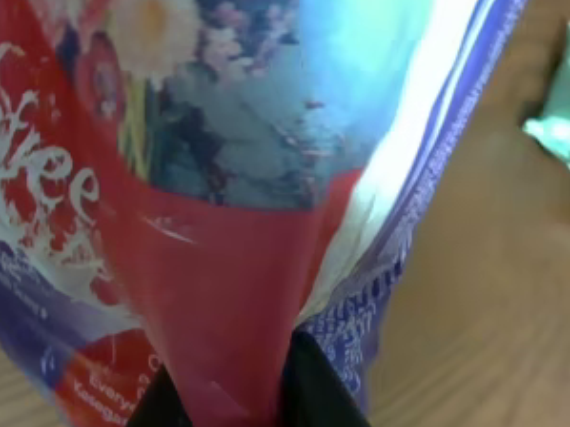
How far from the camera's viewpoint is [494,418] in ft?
1.129

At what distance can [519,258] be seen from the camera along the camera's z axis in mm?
380

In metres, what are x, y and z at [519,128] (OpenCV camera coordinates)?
(0.146, -0.054, 0.398)

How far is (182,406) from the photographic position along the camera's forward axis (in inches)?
2.89

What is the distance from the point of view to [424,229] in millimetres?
319

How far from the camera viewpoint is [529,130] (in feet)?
1.327

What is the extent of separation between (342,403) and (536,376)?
339mm

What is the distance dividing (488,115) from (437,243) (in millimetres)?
99

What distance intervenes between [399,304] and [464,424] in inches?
2.99

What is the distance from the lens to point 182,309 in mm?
69

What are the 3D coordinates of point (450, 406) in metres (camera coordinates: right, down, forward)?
(0.081, 0.095, 0.320)

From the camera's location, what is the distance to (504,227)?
0.373m

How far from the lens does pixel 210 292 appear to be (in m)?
0.069

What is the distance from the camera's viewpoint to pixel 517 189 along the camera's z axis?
388 mm

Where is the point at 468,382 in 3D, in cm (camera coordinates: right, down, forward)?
(9.2, 8.5, 33.1)
